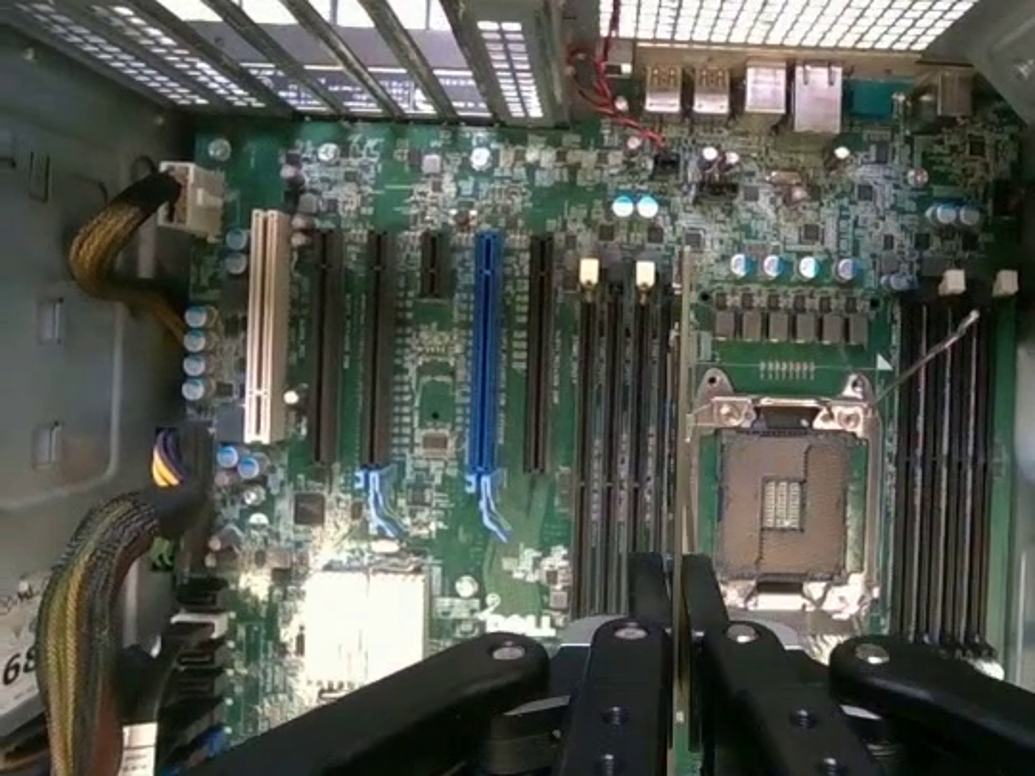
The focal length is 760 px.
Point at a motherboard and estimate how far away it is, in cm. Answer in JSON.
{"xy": [495, 365], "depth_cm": 29.0}
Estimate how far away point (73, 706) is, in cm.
20.8
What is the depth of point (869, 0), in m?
0.220
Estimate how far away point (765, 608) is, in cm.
28.8
